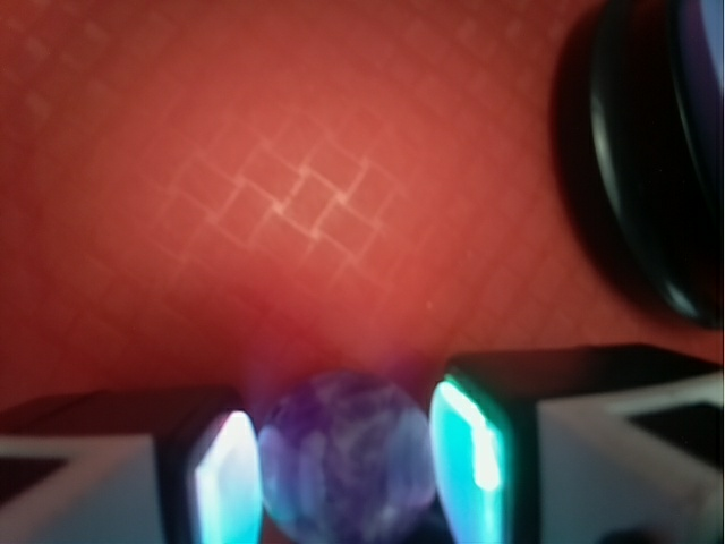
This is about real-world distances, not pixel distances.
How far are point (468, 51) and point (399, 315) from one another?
5.6 cm

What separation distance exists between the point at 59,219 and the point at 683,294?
11.5 cm

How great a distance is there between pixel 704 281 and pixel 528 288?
3.3cm

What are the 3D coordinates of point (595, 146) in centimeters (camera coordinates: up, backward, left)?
(2.4, -6.7, -4.7)

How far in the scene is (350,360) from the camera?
6.8 centimetres

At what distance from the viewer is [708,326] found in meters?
0.073

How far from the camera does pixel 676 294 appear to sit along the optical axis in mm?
68

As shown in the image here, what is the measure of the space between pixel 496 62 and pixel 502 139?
1.7 centimetres

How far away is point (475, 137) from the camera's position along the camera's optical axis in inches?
2.90

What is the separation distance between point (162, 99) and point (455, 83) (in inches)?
2.18

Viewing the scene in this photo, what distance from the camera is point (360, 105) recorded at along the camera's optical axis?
0.227 feet

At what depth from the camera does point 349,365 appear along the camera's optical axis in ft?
0.224

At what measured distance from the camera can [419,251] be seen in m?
0.071

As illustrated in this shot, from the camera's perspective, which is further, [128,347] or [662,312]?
[662,312]

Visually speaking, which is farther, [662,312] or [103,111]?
[662,312]

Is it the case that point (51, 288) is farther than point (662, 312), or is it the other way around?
point (662, 312)

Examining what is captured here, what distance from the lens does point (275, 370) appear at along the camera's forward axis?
6.6 centimetres

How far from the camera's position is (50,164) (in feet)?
0.194

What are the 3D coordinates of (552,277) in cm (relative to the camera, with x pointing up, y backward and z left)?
(0.0, -7.7, -4.3)

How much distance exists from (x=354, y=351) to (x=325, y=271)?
16mm

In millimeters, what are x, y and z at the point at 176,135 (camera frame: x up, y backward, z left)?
(24, -63, 29)
